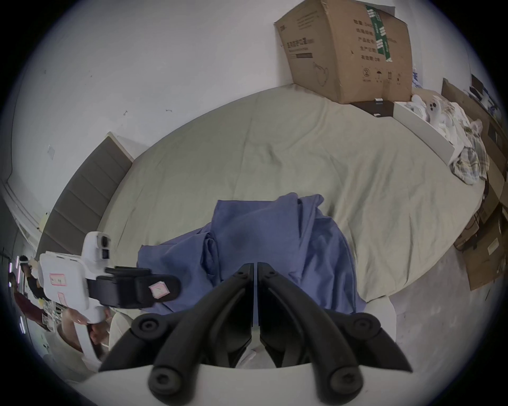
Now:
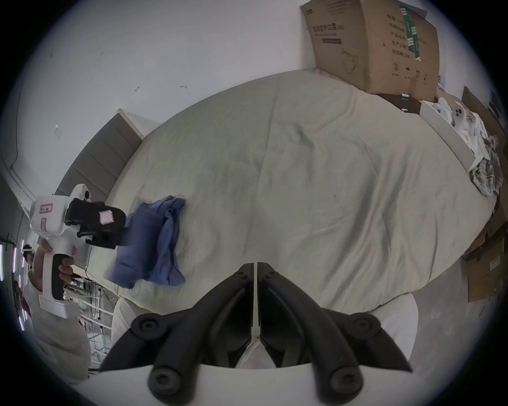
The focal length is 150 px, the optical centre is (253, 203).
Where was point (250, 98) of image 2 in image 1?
[230, 120]
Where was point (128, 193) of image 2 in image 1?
[120, 215]
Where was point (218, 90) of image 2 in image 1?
[201, 112]
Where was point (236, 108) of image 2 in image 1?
[216, 131]
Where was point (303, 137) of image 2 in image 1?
[273, 156]
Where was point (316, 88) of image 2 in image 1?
[290, 105]
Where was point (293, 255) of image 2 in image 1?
hidden
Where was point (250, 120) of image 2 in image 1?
[227, 143]
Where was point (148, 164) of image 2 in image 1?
[138, 188]
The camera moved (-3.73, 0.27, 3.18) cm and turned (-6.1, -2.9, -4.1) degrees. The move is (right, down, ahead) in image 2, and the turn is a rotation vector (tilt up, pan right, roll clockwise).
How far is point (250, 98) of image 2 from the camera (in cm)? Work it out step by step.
Match in image 1: (230, 120)
Lens distortion: too large to triangulate
Estimated depth ≈ 55.8 cm
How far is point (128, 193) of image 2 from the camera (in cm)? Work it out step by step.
Match in image 1: (120, 215)
Lens distortion: too large to triangulate
Estimated depth ≈ 49.9 cm
